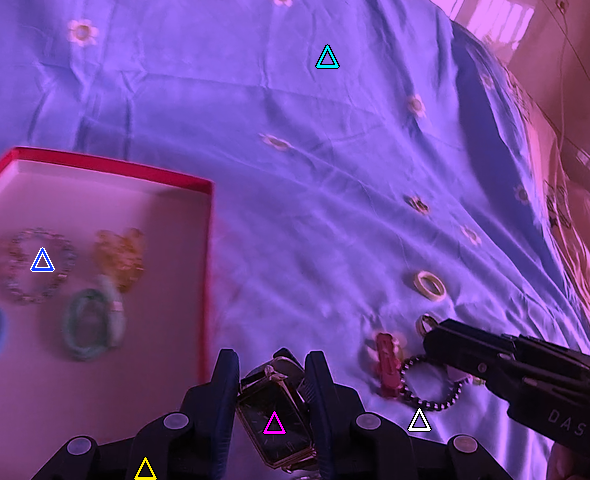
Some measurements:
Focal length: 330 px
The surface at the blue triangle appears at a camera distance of 181 mm.
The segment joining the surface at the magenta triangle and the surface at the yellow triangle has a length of 57 mm.
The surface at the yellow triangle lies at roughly 52 mm from the camera.
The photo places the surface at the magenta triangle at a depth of 101 mm.
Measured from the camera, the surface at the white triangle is 197 mm away.
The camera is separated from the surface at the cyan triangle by 501 mm.
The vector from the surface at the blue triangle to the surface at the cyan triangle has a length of 518 mm.
